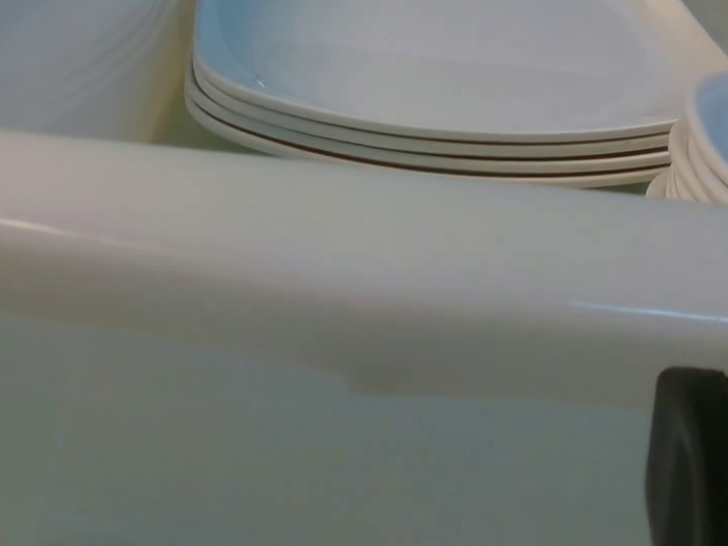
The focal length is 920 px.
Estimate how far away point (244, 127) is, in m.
0.357
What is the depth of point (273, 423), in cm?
17.0
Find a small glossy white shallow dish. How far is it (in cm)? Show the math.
Pixel: (496, 29)
Endpoints: (198, 8), (710, 38)
Apparent size = sqrt((710 - 198)^2 + (38 - 8)^2) = 513 px
True size: about 23.9 cm
Depth = focal length * true size / apparent size = 920 * 23.9 / 513 = 42.9 cm
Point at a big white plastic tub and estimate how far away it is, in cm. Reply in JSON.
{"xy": [38, 287], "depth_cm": 13.0}
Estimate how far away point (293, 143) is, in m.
0.357
